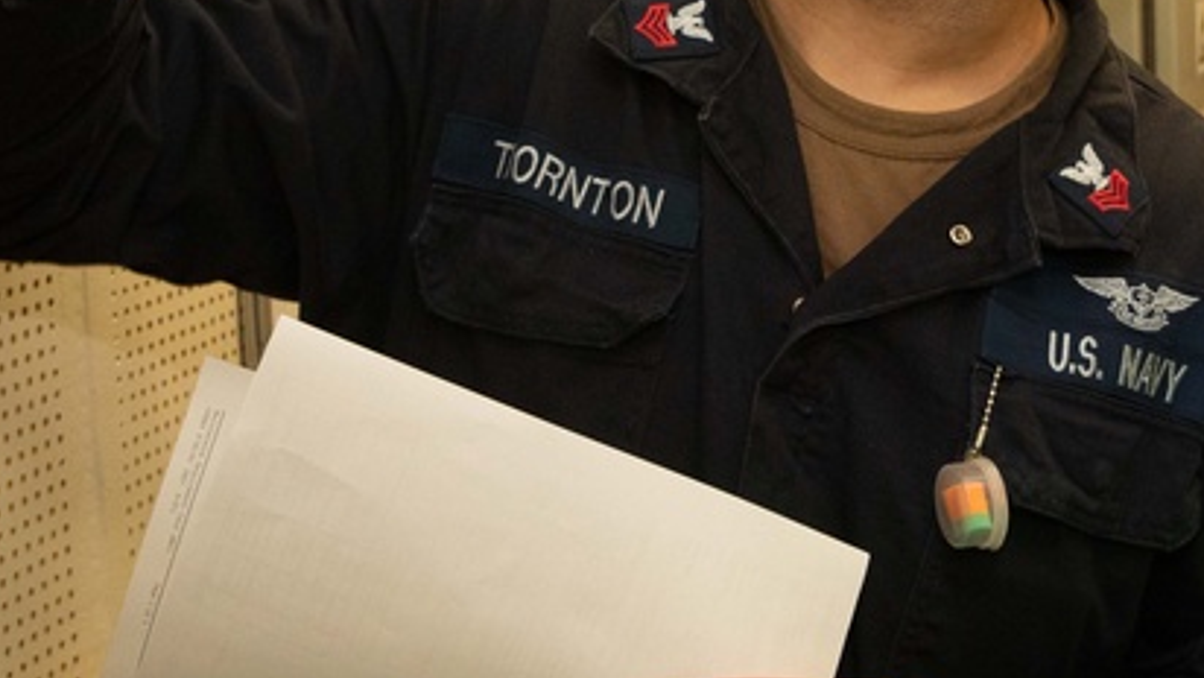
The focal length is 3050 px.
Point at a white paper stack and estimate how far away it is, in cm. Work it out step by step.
Pixel: (439, 629)
Edge pixels: (130, 594), (825, 676)
Span in the image = √((825 - 130)² + (676 - 594)²) = 700 px
Real span ≈ 25.8 cm
Depth = focal length · real span / span in the image = 3050 · 25.8 / 700 = 112.4 cm
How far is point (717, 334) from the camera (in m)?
1.291
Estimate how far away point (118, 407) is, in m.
1.451
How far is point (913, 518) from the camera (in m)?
1.287
